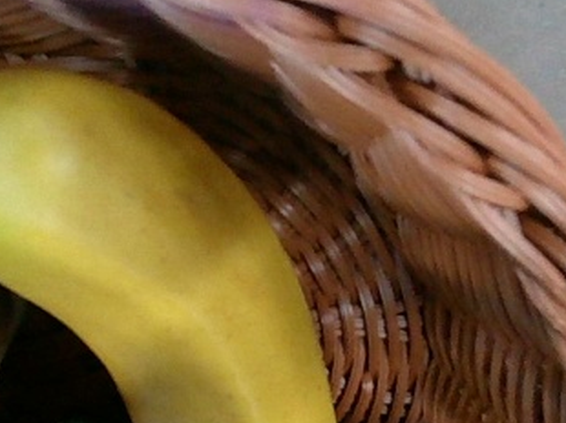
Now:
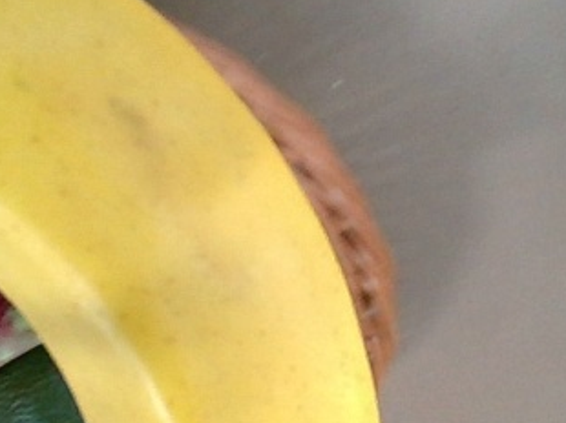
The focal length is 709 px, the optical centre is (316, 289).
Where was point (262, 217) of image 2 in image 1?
moved
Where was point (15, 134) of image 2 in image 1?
moved
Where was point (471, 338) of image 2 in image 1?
out of view
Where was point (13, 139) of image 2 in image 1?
moved
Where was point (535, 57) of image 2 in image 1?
out of view
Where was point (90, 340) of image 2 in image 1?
moved
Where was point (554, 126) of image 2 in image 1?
out of view
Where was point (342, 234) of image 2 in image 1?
out of view
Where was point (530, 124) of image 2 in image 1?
out of view
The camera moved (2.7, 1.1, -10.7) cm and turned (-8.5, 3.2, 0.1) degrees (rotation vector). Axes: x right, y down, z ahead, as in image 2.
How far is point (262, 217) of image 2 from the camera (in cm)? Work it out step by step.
In image 1: it moved, so can't triangulate
Estimated depth ~ 9.4 cm
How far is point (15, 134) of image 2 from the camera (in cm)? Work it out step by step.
In image 1: it moved, so can't triangulate
Estimated depth ~ 8.0 cm
